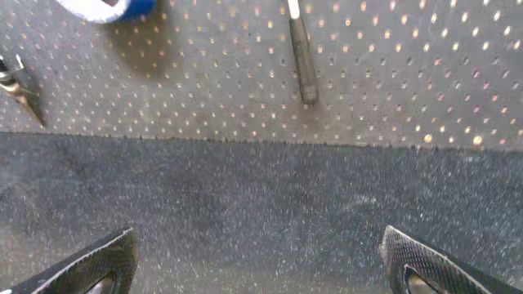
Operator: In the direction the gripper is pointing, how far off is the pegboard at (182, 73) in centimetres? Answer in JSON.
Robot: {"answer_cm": 25.0}
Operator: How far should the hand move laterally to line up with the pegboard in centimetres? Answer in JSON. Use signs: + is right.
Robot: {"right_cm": -9.8}
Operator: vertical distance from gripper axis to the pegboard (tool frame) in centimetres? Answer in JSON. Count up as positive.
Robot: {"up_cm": 0.2}
